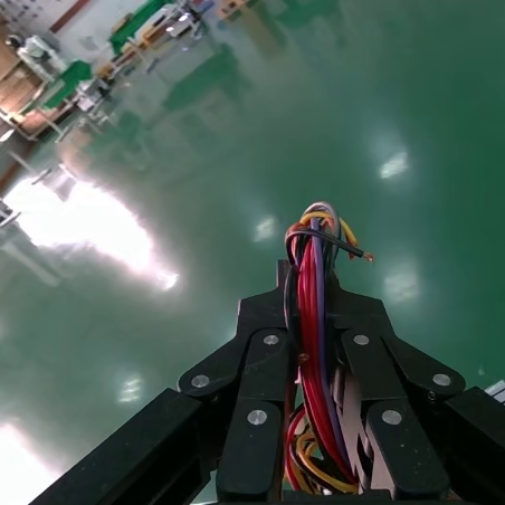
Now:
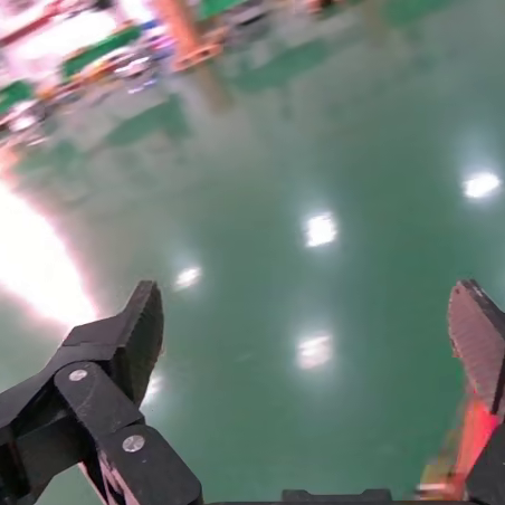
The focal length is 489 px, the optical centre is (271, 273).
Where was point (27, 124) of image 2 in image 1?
[92, 102]
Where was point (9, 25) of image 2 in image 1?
[59, 8]
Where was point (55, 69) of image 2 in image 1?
[108, 43]
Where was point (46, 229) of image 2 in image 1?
[123, 201]
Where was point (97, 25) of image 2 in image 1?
out of view
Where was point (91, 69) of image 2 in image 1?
[141, 36]
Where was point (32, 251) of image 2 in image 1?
[113, 224]
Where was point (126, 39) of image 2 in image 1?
out of view
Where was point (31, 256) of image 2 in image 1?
[113, 228]
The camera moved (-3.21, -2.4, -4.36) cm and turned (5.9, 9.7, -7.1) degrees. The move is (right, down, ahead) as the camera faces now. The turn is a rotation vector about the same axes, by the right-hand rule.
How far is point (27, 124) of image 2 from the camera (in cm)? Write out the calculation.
In image 1: (92, 102)
Lens distortion: small
With the camera's turn undone = (92, 102) rotated by (-5.9, -9.7, 7.1) degrees = (20, 119)
Parallax in x = 20 − 27 = -7 px, too small to triangulate
Depth by eye ≈ 588.0 cm
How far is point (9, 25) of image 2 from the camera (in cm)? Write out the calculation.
In image 1: (59, 8)
Lens distortion: small
With the camera's turn undone = (59, 8) rotated by (-5.9, -9.7, 7.1) degrees = (1, 21)
Parallax in x = 1 − 9 = -8 px, too small to triangulate
Depth by eye ≈ 528.3 cm
